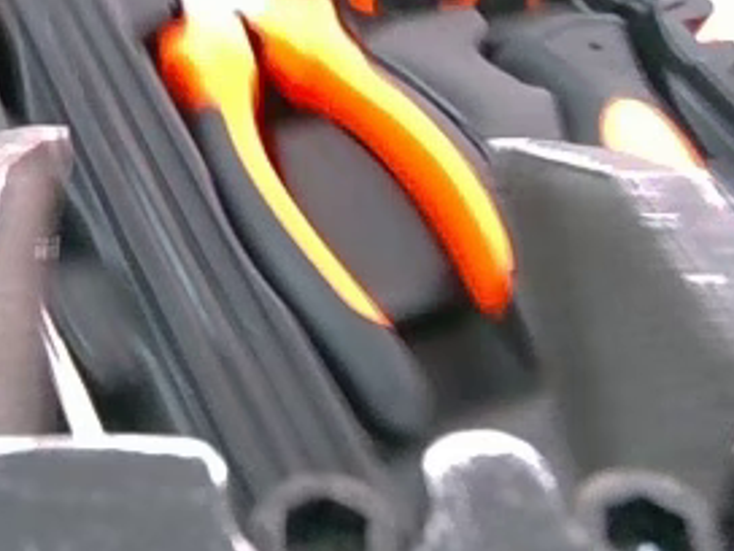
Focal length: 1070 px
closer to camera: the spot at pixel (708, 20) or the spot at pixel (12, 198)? spot at pixel (12, 198)
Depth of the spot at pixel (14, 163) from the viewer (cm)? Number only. 9.0
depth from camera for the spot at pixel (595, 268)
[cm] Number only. 9.4
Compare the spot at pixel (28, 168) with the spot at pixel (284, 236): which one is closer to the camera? spot at pixel (28, 168)
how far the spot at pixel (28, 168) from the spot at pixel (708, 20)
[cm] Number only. 19.9
